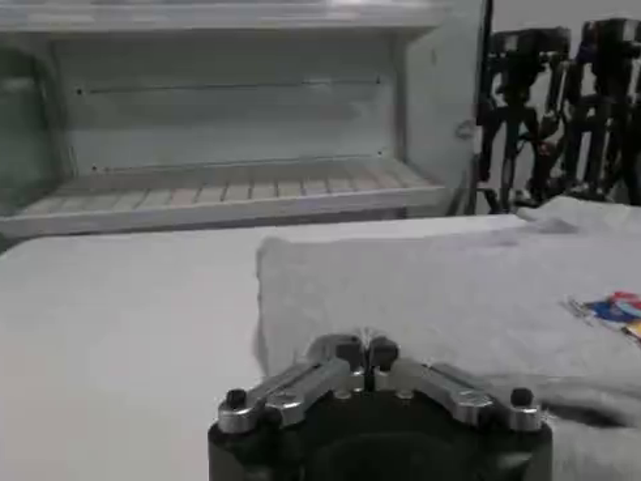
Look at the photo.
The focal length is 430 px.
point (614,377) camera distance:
11 in
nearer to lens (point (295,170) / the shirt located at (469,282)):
The shirt located at (469,282)
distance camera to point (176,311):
15 in
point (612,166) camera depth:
49 in
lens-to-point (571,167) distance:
44 in
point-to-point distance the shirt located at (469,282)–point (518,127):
31 in
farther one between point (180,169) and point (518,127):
Point (180,169)
